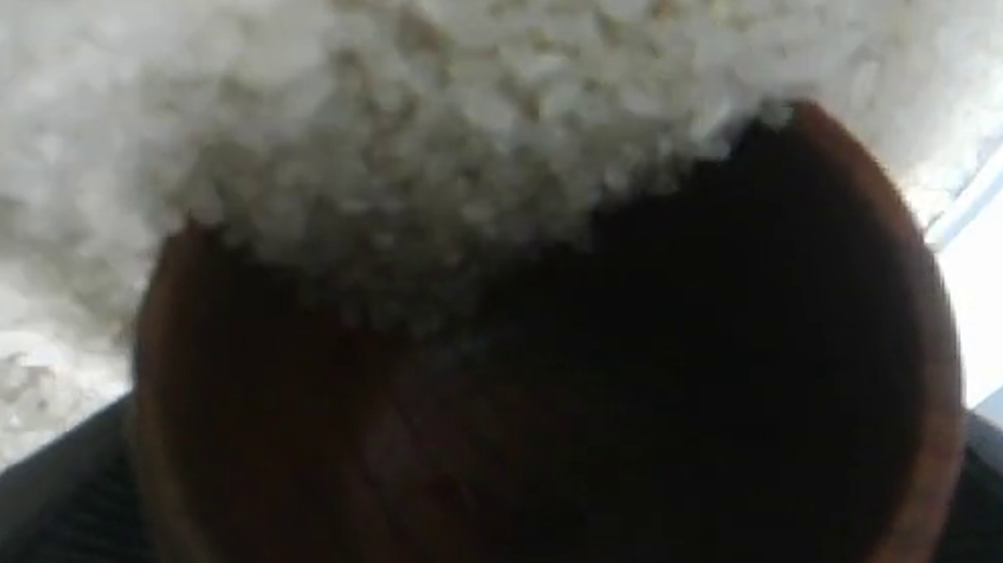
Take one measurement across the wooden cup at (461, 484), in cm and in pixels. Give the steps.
Physical span ≈ 6.8 cm
Edge pixels: (159, 546), (959, 383)
Span in the image = √((959 − 159)² + (546 − 383)²) = 816 px
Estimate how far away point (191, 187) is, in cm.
8.7
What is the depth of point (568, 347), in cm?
12.5
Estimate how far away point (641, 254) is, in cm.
11.8
